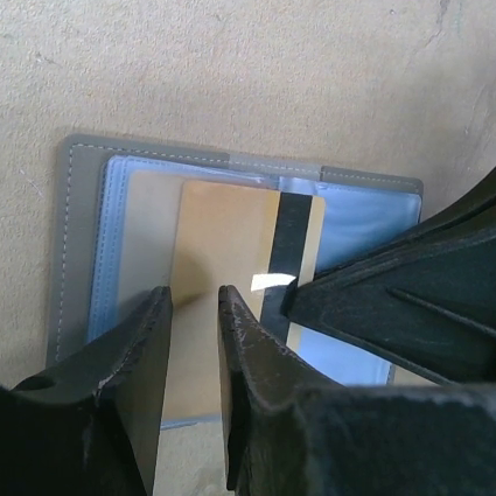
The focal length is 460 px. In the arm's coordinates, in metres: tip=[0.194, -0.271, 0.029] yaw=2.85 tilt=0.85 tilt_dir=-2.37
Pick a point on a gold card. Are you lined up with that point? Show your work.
Gold card: pixel (230, 226)
Where the gripper would land, going straight down: (179, 288)
Error right in the image ≈ 0.019 m
Error up in the image ≈ 0.021 m
Image right, in the arm's axes = (cos(yaw), sin(yaw)) = (cos(2.85), sin(2.85)) = (-0.958, 0.287)
Image up, in the arm's axes = (-sin(yaw), cos(yaw)) = (-0.287, -0.958)
Move = error right * image right + error up * image up = 0.019 * (-0.958, 0.287) + 0.021 * (-0.287, -0.958) = (-0.024, -0.015) m
Goal = tip + move = (0.194, -0.271) + (-0.024, -0.015) = (0.170, -0.286) m
Distance to move = sqrt((-0.024)^2 + (-0.015)^2) = 0.028 m
Lined up (within 0.02 m)? 0.028 >= 0.02, so no
